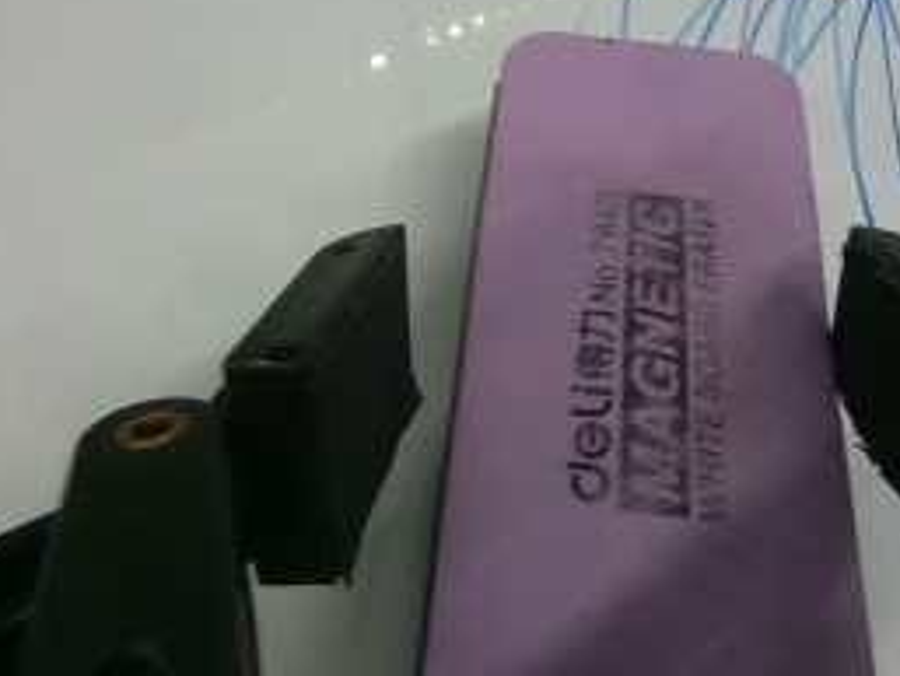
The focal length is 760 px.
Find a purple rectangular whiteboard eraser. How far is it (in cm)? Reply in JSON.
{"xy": [649, 544], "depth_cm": 7.9}
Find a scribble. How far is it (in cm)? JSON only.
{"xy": [803, 15], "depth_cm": 17.9}
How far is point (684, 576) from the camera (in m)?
0.08
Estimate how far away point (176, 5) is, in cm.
16.4
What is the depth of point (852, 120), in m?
0.16
